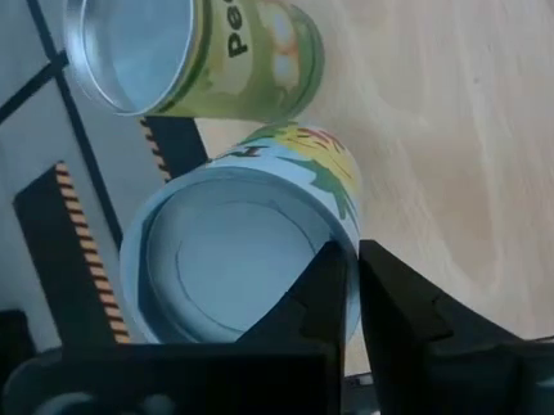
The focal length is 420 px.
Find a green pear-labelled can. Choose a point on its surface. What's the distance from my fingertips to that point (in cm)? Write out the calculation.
Where the fingertips would meet: at (351, 261), depth ≈ 11.0 cm
Green pear-labelled can: at (189, 48), depth ≈ 13.7 cm
Forward = object depth - fingertip depth = 13.7 - 11.0 = 2.7 cm
Right of the fingertips ≈ -5.1 cm
Down from the fingertips ≈ -6.5 cm
Distance = √(forward² + right² + down²) = √(2.7² + (-5.1)² + (-6.5)²) = 8.7 cm
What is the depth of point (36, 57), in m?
1.997
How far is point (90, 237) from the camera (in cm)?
194.8
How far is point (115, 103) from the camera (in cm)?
15.8
